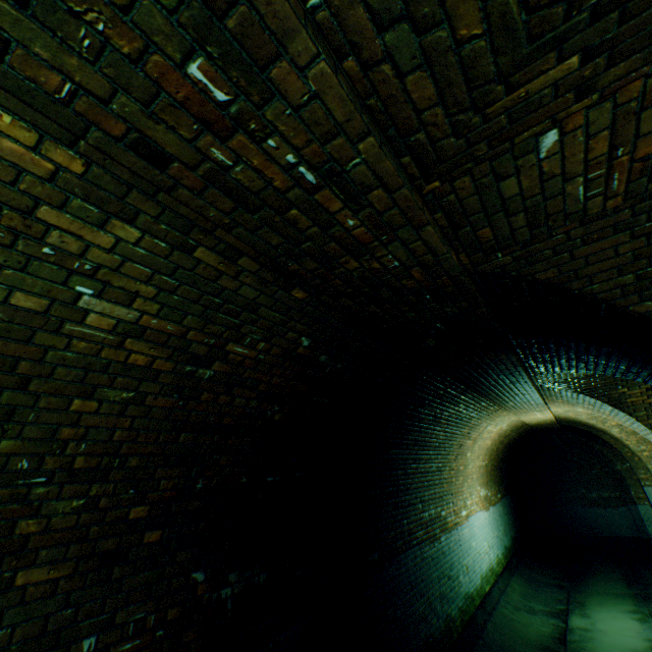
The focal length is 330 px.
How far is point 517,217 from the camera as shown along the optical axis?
1.86m

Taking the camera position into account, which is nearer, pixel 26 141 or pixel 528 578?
pixel 26 141

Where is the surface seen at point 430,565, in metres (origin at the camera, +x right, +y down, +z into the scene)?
(1.99, 4.56, 6.20)

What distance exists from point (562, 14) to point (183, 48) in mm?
1049

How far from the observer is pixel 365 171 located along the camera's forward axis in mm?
1353

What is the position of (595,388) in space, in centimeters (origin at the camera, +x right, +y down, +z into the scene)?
(491, 114, 594)

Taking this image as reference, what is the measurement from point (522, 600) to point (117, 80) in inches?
491

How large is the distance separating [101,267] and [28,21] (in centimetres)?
100

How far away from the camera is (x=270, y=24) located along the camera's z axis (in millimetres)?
896

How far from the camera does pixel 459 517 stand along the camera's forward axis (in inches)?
325

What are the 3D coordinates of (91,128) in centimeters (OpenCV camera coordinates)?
(-79, -67, 110)

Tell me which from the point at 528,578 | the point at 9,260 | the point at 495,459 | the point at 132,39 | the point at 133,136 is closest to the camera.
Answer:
the point at 132,39

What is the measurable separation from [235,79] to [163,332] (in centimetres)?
152

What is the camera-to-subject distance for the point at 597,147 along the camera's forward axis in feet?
4.85

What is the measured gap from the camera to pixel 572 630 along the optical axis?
7508 mm

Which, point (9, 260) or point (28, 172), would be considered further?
point (9, 260)

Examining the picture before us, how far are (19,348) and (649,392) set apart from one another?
27.5ft

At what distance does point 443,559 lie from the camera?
22.2 ft

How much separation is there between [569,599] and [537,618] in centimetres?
231

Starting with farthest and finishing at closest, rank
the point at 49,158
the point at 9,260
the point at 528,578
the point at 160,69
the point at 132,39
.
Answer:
the point at 528,578 > the point at 9,260 > the point at 49,158 > the point at 160,69 > the point at 132,39

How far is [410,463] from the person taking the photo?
6.13 m

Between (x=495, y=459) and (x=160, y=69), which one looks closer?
(x=160, y=69)

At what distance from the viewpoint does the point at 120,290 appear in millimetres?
1769
